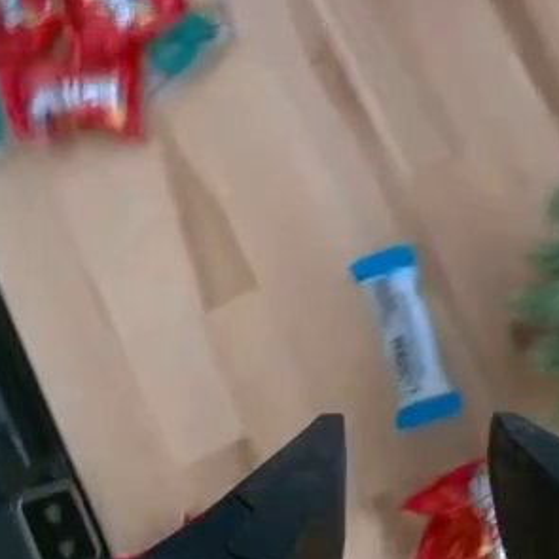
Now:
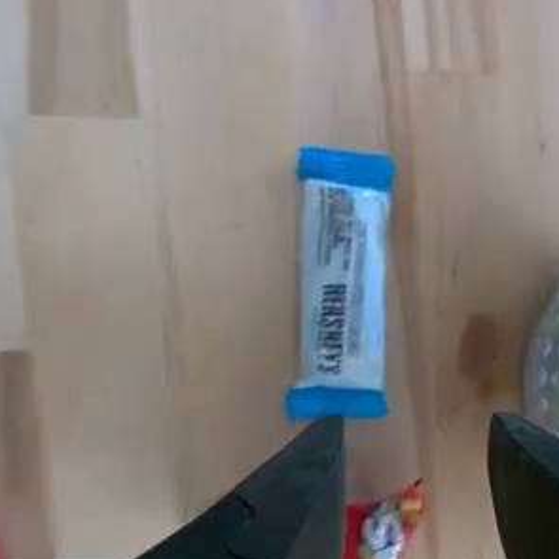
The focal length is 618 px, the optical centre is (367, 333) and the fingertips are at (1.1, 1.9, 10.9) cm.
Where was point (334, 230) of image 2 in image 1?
[386, 304]
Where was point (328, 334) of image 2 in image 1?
[403, 369]
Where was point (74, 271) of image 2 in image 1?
[255, 385]
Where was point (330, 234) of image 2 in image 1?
[384, 307]
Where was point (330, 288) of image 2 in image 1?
[396, 340]
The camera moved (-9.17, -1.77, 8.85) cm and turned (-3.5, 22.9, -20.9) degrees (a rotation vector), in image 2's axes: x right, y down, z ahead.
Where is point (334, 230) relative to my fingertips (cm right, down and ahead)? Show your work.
Match in image 1: (386, 304)
Lens distortion: small
Without the rotation = (386, 304) rotated by (3.5, -22.9, 20.9) degrees = (151, 225)
Shift in x = 151 − 334 = -183 px
Pixels from centre = 151 − 367 = -216 px
Depth = (focal length × move right − pixels from centre × move ahead) / shift = (618 × (-9.17) − (-216) × 8.85) / (-183) = (-5667.06 − (-1911.6)) / (-183) = -3755.46 / (-183) = 20.5 cm
Right of the camera = (x − centre x) × depth / focal length = (334 − 367) × 20.5 / 618 = -1.1 cm
Down from the camera = (y − centre y) × depth / focal length = (230 − 333) × 20.5 / 618 = -3.4 cm
From the fingertips = (right, down, depth) − fingertips = (-1.1, -3.4, 20.5) − (1.1, 1.9, 10.9) = (-2.2, -5.3, 9.6) cm
Between the fingers? no
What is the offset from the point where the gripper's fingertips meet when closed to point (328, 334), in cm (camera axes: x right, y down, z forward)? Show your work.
Match in image 1: (403, 369)
Lens distortion: small
Without the rotation = (403, 369) rotated by (3.5, -22.9, 20.9) degrees = (144, 297)
Shift in x = 144 − 328 = -184 px
Pixels from centre = 144 − 367 = -223 px
Depth = (focal length × move right − pixels from centre × move ahead) / shift = (618 × (-9.17) − (-223) × 8.85) / (-184) = (-5667.06 − (-1973.55)) / (-184) = -3693.51 / (-184) = 20.1 cm
Right of the camera = (x − centre x) × depth / focal length = (328 − 367) × 20.1 / 618 = -1.3 cm
Down from the camera = (y − centre y) × depth / focal length = (334 − 333) × 20.1 / 618 = 0.0 cm
From the fingertips = (right, down, depth) − fingertips = (-1.3, 0.0, 20.1) − (1.1, 1.9, 10.9) = (-2.4, -1.9, 9.2) cm
Between the fingers? no
